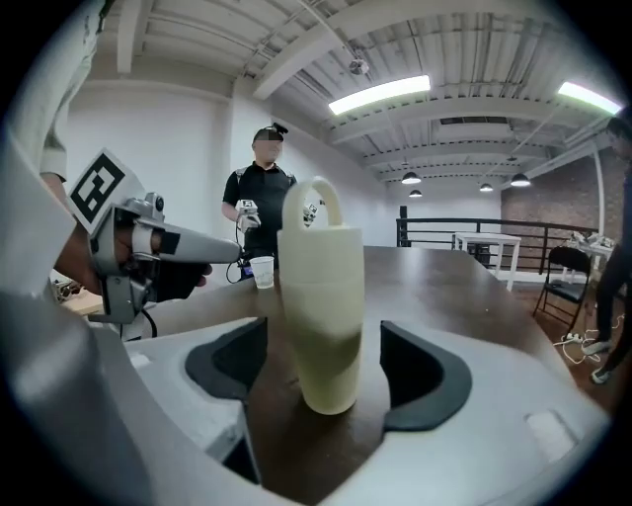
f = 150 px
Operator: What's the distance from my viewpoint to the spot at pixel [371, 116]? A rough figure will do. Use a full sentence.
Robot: Measured from the camera, the spot at pixel [371, 116] is 2.0 metres away.
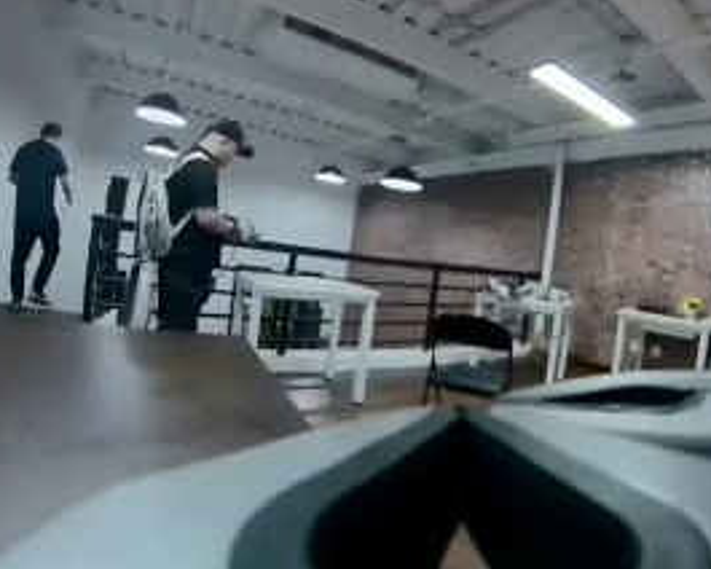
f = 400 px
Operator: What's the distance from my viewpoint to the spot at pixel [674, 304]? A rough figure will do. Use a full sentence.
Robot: Measured from the camera, the spot at pixel [674, 304] is 2.9 metres away.
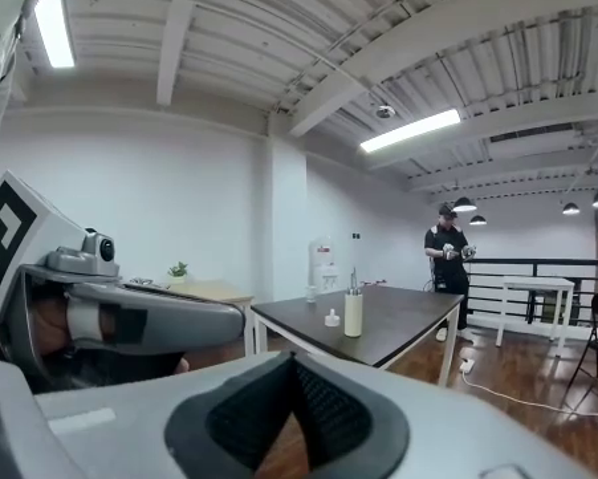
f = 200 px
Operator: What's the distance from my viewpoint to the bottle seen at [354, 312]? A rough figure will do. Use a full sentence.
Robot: Measured from the camera, the bottle seen at [354, 312] is 0.6 metres away.
